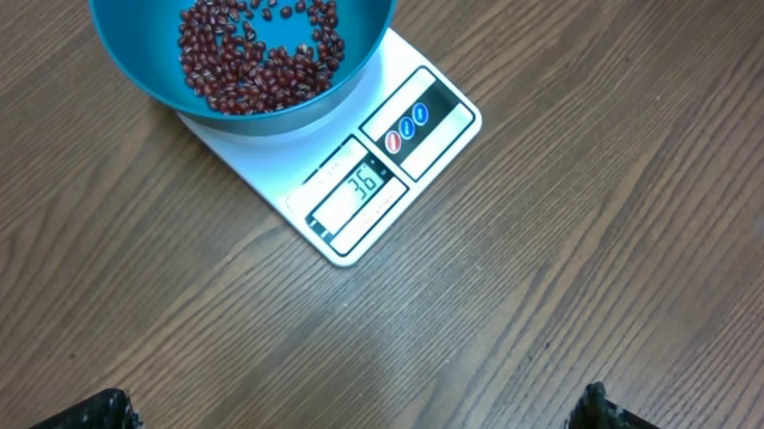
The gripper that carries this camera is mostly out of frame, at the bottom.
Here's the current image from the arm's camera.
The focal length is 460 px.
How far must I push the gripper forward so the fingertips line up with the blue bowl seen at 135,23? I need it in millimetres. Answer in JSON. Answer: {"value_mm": 228}
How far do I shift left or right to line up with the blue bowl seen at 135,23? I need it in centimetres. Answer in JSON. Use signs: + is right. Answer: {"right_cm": -13.0}
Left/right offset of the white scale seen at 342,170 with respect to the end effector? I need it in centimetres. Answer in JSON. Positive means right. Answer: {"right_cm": -1.0}
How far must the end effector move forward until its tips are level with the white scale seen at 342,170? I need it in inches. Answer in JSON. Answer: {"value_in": 9.3}
